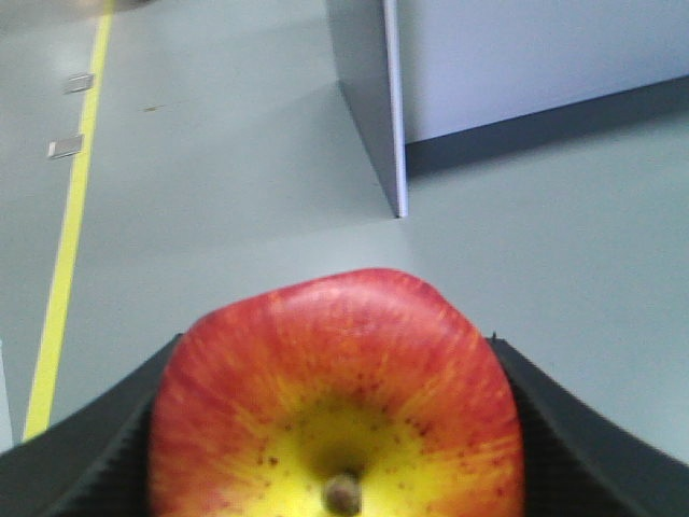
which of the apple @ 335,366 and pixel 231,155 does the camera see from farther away pixel 231,155
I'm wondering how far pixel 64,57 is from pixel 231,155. approx. 1.26 metres
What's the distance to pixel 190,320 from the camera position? approx. 1.40 metres
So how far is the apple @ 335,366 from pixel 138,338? approx. 1.42 metres
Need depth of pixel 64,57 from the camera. approx. 2.50 metres
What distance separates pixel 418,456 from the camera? approx. 0.09 metres
